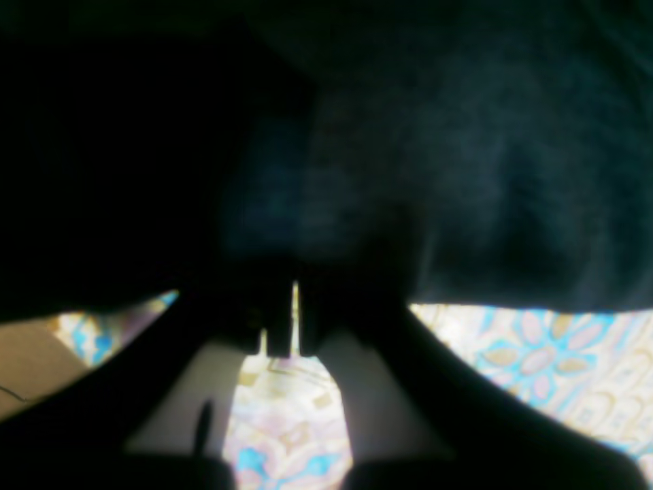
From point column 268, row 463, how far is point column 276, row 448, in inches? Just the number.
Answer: 0.4
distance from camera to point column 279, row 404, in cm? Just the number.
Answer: 14.2
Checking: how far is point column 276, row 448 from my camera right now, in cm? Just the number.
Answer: 15.1
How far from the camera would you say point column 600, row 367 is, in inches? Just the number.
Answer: 7.1
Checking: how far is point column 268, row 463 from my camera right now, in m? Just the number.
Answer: 0.153
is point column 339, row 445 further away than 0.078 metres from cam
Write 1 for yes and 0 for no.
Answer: 1
